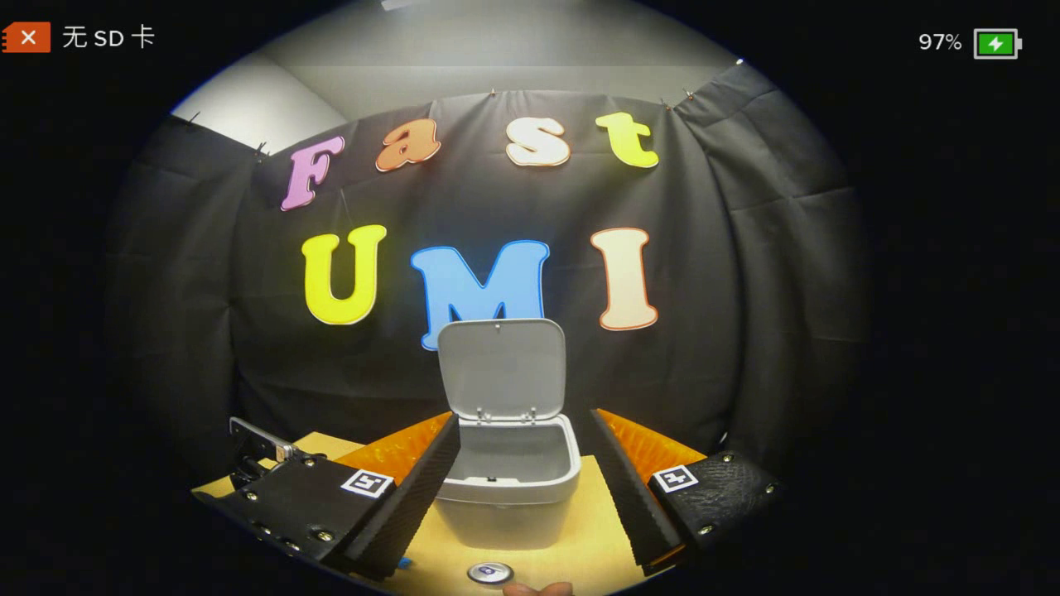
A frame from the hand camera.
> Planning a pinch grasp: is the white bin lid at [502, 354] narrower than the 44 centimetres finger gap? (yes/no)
Yes
